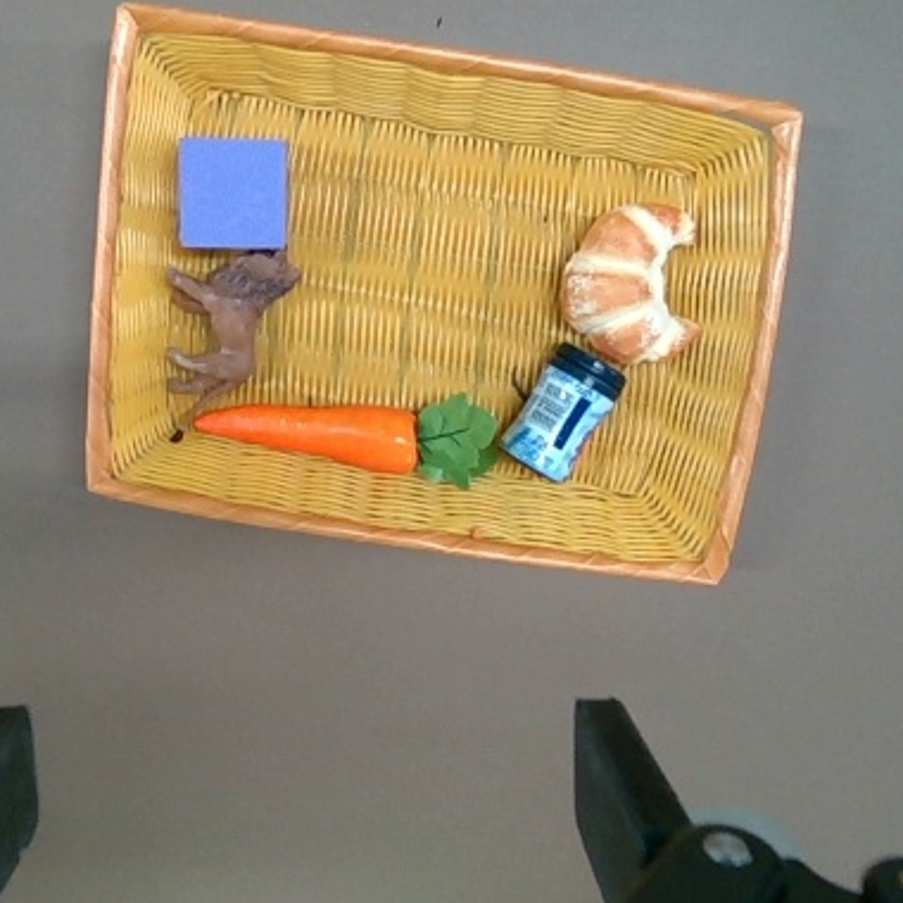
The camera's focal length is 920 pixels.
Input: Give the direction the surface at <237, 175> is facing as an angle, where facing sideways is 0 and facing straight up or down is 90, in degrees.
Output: 87
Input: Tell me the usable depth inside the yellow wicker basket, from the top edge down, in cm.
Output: 6.7
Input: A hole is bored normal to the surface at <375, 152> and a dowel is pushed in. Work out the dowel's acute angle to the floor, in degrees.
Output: 87
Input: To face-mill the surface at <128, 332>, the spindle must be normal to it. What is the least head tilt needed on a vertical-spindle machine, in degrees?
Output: 67
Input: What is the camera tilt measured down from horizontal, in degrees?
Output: 77
